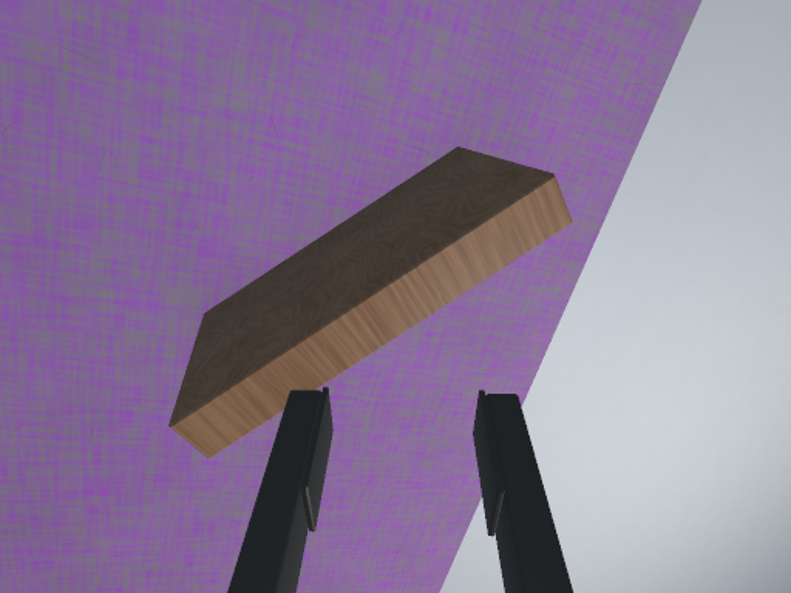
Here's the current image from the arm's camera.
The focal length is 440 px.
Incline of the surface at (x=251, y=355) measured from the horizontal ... 90 degrees
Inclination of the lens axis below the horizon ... 62 degrees
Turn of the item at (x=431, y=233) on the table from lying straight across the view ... 30 degrees
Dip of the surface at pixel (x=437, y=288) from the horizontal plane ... 0 degrees
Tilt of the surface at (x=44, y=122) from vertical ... 90 degrees
